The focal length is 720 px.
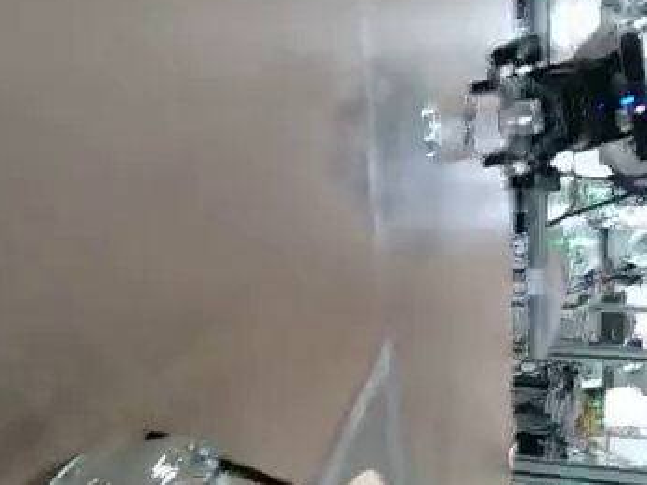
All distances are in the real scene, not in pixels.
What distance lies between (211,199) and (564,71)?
412 millimetres

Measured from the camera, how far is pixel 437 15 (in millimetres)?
808

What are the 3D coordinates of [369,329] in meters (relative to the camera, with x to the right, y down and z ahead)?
(0.041, 0.076, 0.627)

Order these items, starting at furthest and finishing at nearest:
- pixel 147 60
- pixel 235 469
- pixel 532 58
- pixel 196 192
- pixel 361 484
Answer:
pixel 532 58 > pixel 196 192 > pixel 147 60 > pixel 235 469 > pixel 361 484

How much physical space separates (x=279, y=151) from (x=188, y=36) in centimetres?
11.0

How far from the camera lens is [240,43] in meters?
0.419

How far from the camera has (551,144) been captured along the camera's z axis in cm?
65.6

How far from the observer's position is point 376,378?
2.118ft

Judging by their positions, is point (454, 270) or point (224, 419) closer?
point (224, 419)

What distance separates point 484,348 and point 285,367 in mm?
704

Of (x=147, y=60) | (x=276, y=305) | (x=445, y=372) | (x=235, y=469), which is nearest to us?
(x=235, y=469)

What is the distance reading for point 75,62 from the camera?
303mm

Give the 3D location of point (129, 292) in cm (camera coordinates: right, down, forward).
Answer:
(-8.6, 2.3, 33.5)

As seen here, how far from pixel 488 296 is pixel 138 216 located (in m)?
0.879

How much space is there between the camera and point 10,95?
0.274 meters

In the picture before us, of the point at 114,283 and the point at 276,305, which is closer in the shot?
the point at 114,283

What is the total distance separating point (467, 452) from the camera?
1.022 metres

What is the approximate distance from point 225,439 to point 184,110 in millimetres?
182

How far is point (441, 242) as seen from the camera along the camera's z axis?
848mm

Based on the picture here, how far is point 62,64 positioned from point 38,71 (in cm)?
1.3

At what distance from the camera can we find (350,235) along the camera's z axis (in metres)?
0.579

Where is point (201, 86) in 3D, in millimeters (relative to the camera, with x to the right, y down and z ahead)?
(-61, -80, 385)

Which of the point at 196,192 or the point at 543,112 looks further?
the point at 543,112
